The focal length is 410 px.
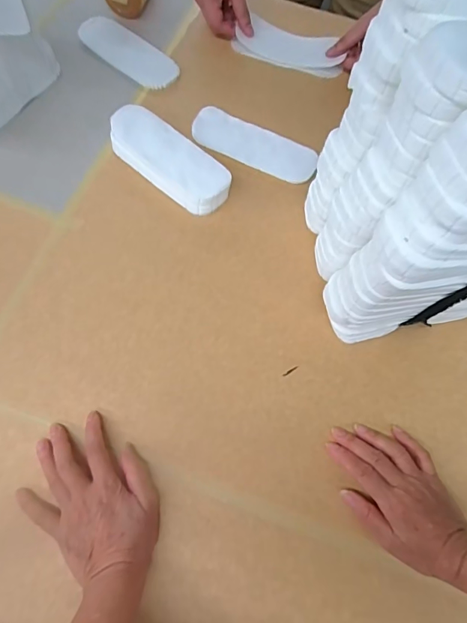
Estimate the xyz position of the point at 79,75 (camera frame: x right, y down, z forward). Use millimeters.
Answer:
(-241, -368, 648)

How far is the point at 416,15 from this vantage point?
30.5 centimetres

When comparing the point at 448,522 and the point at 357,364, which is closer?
the point at 448,522

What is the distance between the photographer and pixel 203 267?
53.8 centimetres

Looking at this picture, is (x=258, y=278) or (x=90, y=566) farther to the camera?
(x=258, y=278)

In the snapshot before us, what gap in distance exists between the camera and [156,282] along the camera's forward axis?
1.736ft

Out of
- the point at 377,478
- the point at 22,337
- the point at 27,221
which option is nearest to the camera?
the point at 377,478

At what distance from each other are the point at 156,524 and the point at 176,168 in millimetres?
419

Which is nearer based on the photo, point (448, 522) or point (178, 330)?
point (448, 522)

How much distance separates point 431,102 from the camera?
29.7cm

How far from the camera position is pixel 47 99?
24.87 inches

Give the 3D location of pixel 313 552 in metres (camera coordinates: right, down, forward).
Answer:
(0.082, 0.248, 0.426)

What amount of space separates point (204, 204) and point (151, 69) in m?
0.270

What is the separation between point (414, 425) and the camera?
0.476 metres

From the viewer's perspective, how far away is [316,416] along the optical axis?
0.476 meters

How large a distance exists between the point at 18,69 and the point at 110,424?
1.647 feet

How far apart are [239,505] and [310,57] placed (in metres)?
0.653

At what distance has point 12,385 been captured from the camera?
18.55 inches

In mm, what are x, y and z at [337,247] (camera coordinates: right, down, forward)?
(117, -72, 468)

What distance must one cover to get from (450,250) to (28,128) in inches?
23.72

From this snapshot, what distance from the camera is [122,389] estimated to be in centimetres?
47.9

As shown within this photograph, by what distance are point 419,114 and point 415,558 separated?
396 millimetres

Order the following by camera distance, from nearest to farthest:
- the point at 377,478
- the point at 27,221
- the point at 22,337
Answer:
the point at 377,478, the point at 22,337, the point at 27,221
